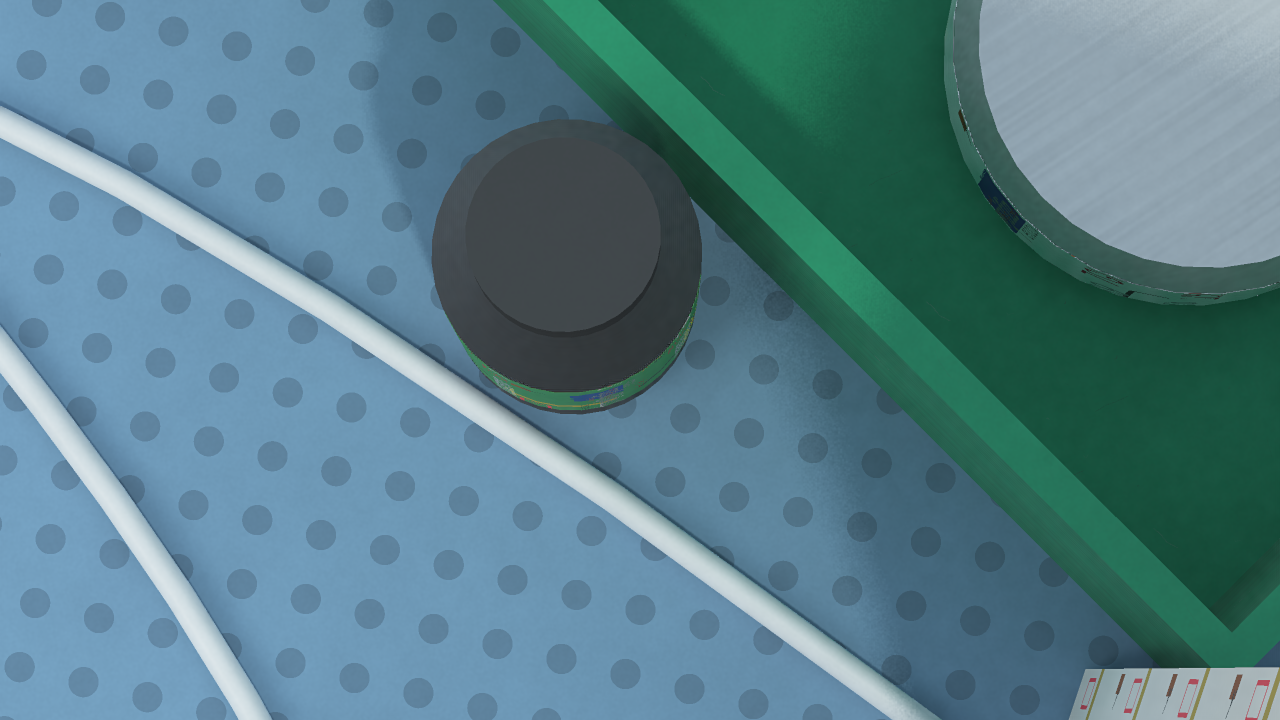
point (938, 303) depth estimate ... 84.2 centimetres
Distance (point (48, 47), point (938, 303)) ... 16.4 centimetres
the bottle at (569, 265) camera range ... 73.5 centimetres
